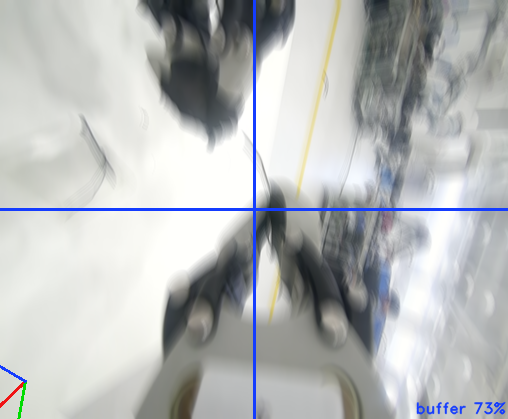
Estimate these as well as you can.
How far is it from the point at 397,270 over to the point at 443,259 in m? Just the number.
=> 1.11
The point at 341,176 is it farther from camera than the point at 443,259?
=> No.
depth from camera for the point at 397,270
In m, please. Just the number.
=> 5.03
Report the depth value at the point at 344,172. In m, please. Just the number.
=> 4.03
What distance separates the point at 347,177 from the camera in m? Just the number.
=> 4.22
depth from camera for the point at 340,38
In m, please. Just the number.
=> 2.41
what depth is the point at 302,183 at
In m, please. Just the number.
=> 2.48
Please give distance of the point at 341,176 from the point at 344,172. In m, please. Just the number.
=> 0.24
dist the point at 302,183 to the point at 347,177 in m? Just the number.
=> 2.27
